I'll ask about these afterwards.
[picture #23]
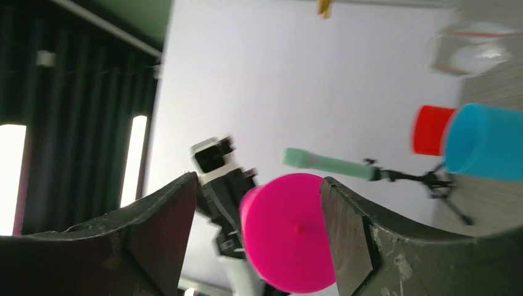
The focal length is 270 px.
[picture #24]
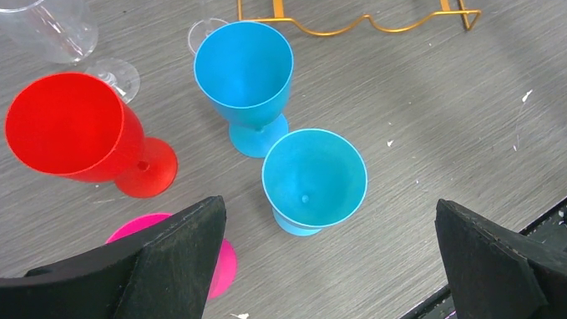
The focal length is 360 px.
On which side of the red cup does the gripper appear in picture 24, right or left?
right
